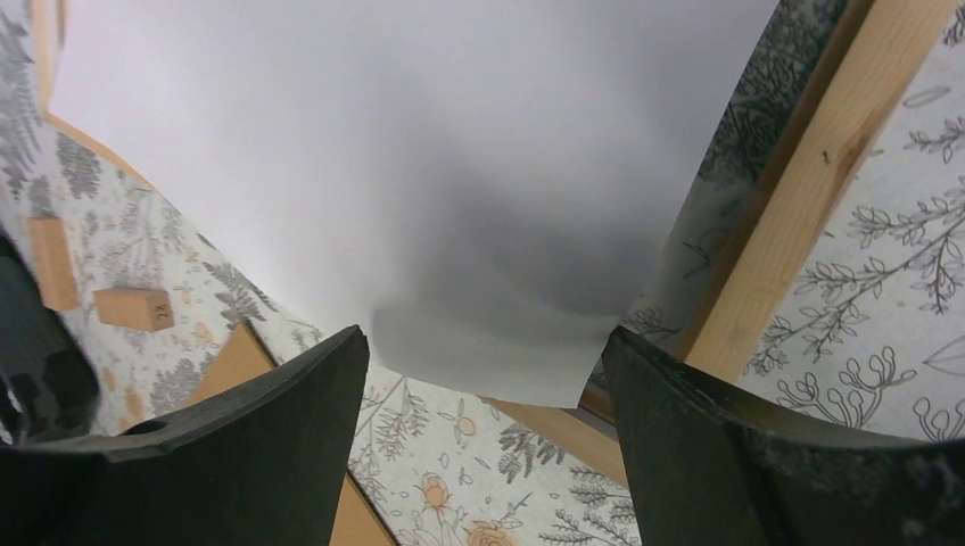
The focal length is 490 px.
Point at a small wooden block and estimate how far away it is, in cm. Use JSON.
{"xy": [132, 307], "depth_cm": 33.4}
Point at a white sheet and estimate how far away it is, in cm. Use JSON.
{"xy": [427, 156], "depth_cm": 18.1}
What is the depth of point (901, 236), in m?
0.14
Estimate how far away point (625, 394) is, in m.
0.13
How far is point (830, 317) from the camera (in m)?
0.15
